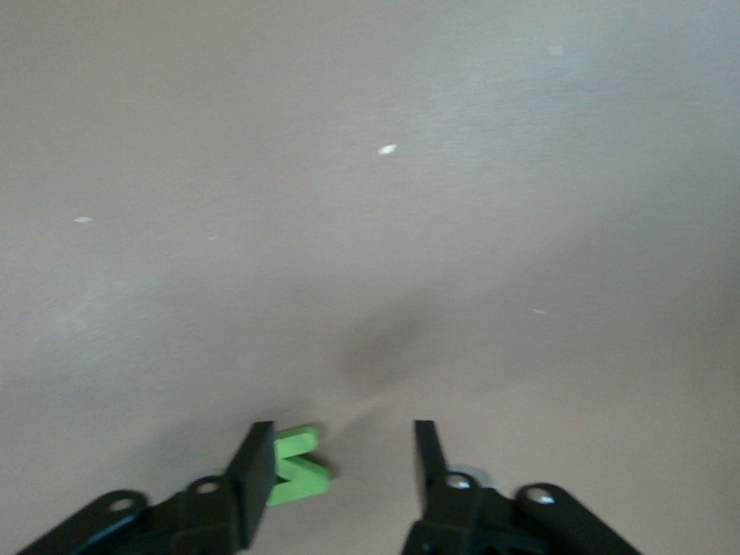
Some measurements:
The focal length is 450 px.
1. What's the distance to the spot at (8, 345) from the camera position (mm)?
Maybe 197 mm.
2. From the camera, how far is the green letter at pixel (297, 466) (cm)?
20 cm.
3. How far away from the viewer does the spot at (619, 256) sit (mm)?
Roughly 198 mm from the viewpoint.
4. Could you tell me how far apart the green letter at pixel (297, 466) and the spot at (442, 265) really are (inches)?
The distance is about 4 in.
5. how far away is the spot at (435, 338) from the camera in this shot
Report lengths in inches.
Roughly 8 in.
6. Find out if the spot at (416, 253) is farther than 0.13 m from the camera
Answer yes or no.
Yes
